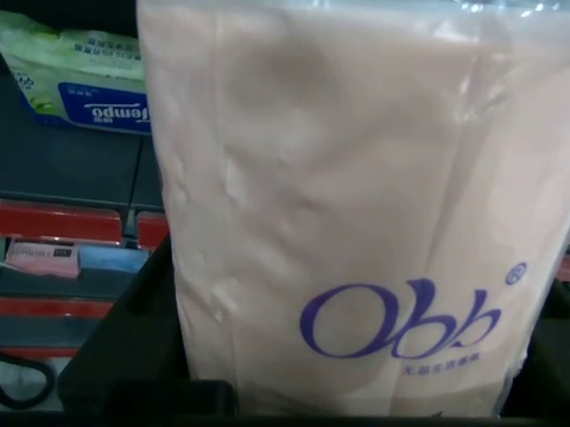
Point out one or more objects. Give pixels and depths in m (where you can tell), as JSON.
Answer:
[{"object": "wipes pack", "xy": [78, 77], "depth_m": 0.330}, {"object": "held roll pack", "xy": [387, 202]}]

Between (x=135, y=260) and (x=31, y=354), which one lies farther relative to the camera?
(x=31, y=354)

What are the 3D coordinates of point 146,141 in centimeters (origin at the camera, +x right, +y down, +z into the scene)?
(-14.3, -7.4, 41.3)

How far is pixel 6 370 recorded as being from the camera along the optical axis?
3.302 feet

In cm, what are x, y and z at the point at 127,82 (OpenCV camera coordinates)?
(-13.3, -11.1, 33.7)

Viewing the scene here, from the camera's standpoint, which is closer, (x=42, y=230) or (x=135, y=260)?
(x=42, y=230)

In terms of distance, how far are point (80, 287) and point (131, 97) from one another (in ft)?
1.645

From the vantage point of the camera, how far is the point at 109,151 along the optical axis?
39.9 centimetres

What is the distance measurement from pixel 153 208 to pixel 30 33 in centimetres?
16.9

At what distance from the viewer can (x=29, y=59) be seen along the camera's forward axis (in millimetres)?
317

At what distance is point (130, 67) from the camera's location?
33.2cm

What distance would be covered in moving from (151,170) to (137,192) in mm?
29

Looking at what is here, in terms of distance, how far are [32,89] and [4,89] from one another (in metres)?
0.081

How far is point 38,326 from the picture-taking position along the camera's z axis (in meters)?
1.014

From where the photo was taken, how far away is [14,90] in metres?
0.403

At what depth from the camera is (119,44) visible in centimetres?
33.2

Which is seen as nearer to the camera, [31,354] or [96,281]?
[96,281]

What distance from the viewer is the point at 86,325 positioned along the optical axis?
1.029 metres
